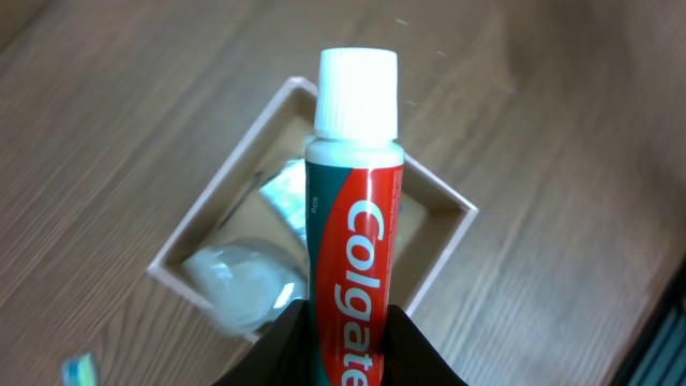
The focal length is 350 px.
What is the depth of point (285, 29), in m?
0.38
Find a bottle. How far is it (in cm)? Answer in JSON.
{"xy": [354, 154], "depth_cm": 6.6}
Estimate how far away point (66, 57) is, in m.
0.35
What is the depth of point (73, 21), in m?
0.36
